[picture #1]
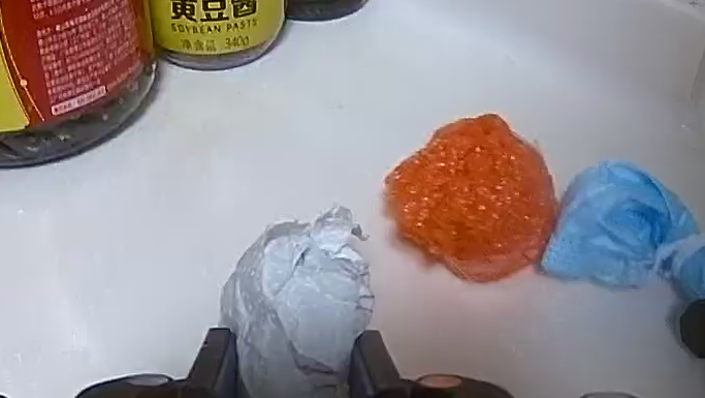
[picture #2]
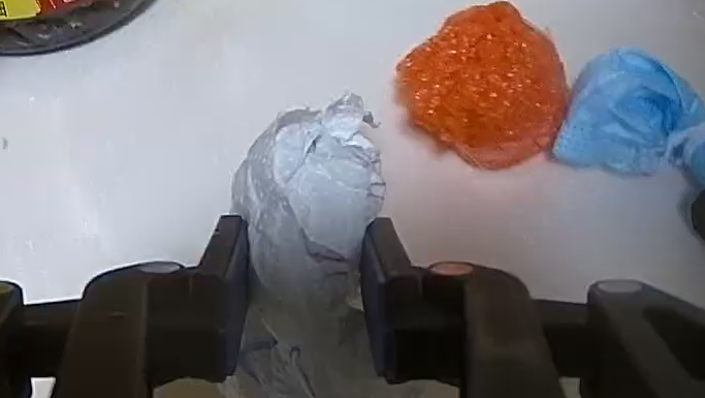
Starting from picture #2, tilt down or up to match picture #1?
Up
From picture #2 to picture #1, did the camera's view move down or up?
Up
